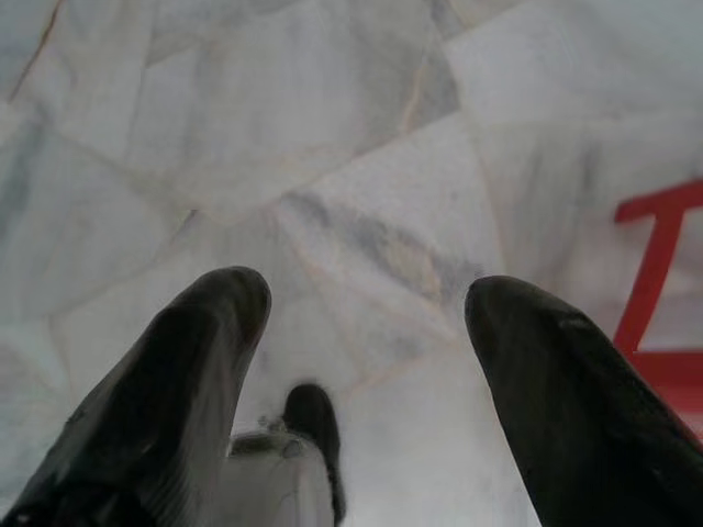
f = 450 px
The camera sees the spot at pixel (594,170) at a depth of 68 centimeters.
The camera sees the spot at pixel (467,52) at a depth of 71 centimeters.
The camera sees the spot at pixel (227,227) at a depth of 67 centimeters.
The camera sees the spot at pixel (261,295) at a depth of 10 centimeters.
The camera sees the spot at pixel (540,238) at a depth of 66 centimeters.
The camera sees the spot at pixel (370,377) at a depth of 62 centimeters.
